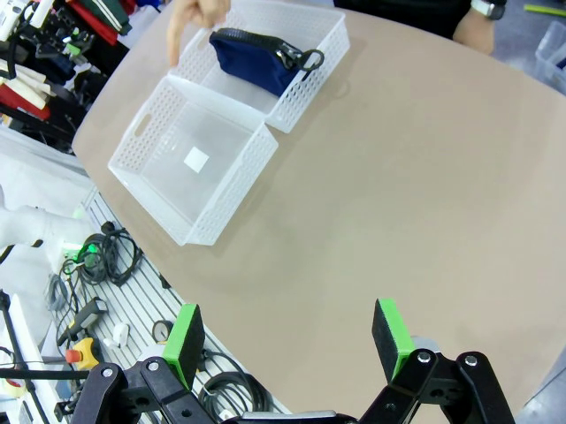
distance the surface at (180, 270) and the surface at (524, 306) About 51 centimeters.
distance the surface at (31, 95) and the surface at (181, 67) About 151 centimeters.
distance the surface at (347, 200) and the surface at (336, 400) About 27 centimeters.
